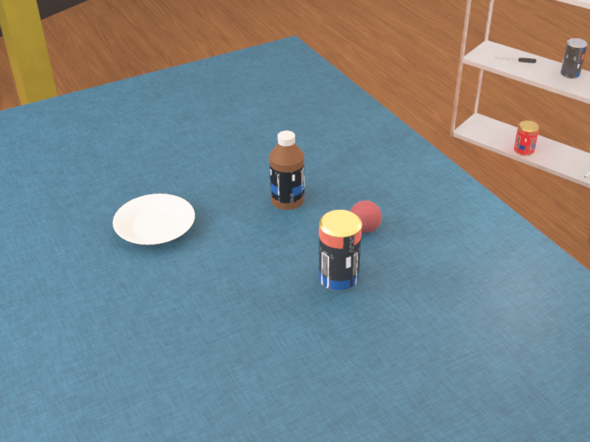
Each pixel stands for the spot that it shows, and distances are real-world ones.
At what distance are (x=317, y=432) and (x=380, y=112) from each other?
0.843m

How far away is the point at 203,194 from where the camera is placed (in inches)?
59.63

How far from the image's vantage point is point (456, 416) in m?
1.110

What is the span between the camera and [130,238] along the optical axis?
1394 millimetres

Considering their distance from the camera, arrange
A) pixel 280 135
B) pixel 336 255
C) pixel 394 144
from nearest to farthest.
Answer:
pixel 336 255, pixel 280 135, pixel 394 144

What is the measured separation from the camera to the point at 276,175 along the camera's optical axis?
1.435 m

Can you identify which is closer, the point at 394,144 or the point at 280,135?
the point at 280,135

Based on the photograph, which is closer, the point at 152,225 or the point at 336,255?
the point at 336,255

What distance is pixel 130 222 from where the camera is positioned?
1.440 metres

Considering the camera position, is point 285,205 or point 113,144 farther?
point 113,144

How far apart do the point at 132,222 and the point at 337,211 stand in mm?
397

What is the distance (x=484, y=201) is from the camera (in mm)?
1489

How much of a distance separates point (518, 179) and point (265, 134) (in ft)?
4.771

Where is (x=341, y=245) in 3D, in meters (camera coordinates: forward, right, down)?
(1.241, 0.071, 0.038)

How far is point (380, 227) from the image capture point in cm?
143.3

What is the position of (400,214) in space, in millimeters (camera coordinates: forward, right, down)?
(1462, 192, -13)

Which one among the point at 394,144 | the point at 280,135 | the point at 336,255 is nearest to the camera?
the point at 336,255

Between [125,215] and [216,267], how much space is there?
21.2cm

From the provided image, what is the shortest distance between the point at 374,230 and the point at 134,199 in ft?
1.438

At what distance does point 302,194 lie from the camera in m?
1.474

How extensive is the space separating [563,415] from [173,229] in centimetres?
71.1

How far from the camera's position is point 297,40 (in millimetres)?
2010

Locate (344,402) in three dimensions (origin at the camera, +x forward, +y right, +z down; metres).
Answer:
(1.131, 0.069, 0.255)
